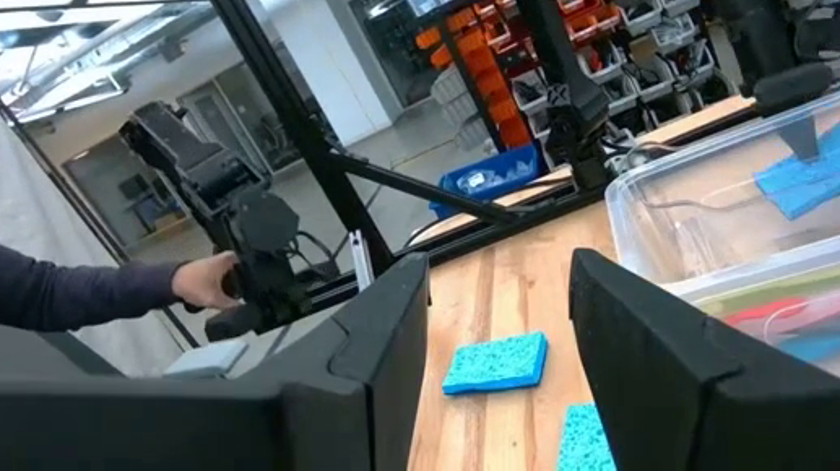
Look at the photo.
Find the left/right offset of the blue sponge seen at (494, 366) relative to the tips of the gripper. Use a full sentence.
Measured left/right from the fingertips, the blue sponge seen at (494, 366) sits 1.6 inches to the right.
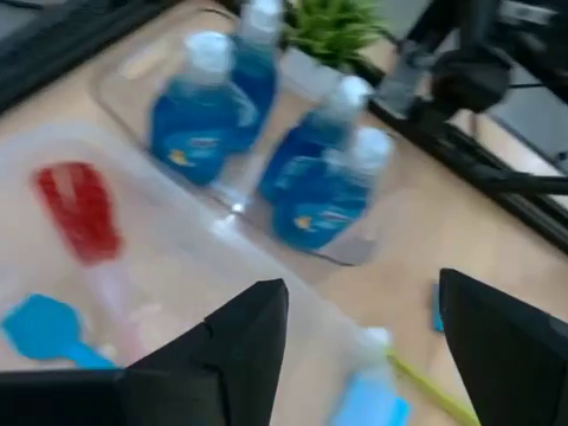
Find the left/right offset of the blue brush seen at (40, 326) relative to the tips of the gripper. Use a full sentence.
Measured left/right from the fingertips, the blue brush seen at (40, 326) sits 8.2 inches to the left.
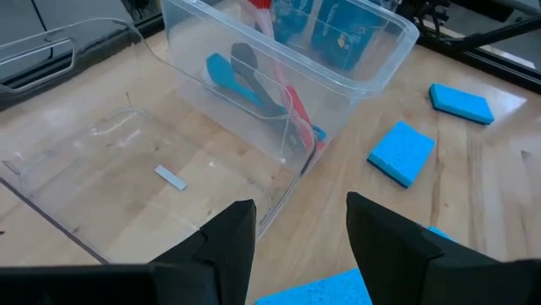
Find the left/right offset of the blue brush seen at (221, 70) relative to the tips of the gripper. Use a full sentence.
Measured left/right from the fingertips, the blue brush seen at (221, 70) sits 2.5 inches to the left.
